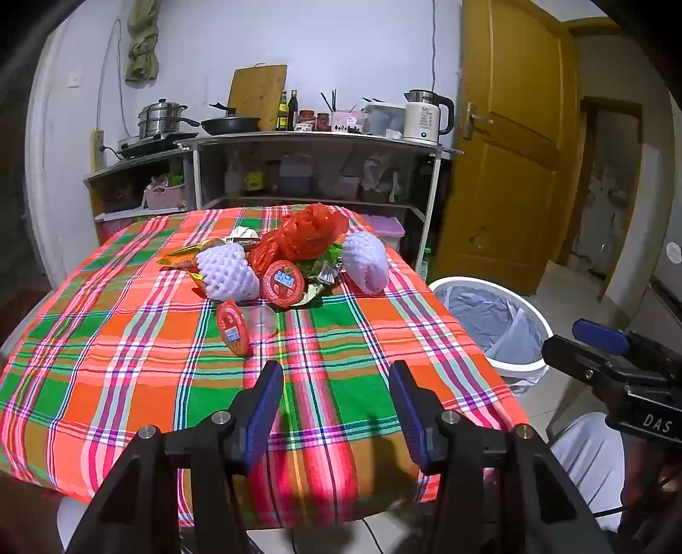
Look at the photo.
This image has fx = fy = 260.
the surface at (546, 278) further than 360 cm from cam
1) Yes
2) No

2

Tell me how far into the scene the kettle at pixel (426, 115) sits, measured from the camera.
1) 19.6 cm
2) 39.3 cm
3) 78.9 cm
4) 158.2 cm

3

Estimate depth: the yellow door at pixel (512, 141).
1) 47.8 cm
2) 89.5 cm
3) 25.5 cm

2

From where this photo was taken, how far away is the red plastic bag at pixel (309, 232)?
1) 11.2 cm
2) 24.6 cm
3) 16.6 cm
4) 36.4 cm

2

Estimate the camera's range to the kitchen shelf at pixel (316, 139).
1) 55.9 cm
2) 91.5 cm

2

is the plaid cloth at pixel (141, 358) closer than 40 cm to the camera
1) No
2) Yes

2

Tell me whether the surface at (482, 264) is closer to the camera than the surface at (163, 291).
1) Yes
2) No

2

